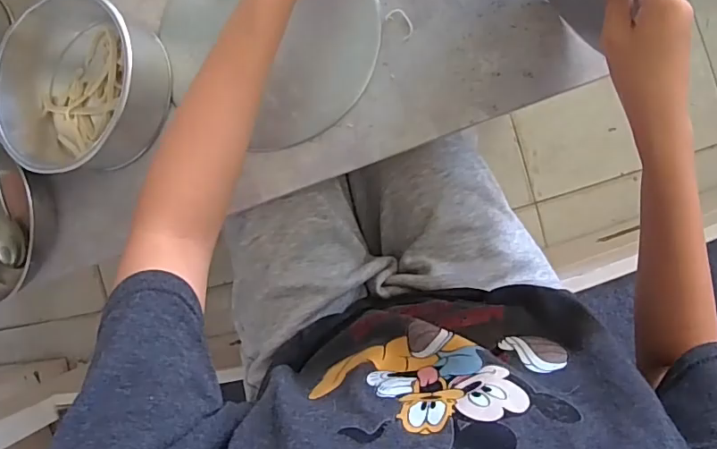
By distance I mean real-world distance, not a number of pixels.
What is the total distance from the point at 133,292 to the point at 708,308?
1.247ft

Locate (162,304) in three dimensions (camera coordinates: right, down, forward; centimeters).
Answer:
(-10.6, 4.5, 28.5)

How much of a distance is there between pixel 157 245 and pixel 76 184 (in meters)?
0.204

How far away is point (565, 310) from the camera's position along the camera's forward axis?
36.9 cm

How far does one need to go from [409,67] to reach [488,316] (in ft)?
0.658

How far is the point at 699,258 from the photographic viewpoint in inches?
12.92

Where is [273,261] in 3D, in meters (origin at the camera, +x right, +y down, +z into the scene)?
(-0.072, 0.032, 0.466)

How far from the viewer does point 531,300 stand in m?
0.403

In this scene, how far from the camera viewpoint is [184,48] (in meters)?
0.441

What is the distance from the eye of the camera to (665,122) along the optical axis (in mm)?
293

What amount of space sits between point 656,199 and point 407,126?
197 millimetres

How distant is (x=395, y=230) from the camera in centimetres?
51.2

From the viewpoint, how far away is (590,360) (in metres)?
0.312

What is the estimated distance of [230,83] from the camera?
1.058 ft

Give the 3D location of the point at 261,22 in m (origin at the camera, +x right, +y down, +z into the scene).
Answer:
(-0.061, -0.125, 0.322)

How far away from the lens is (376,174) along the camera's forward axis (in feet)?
1.710
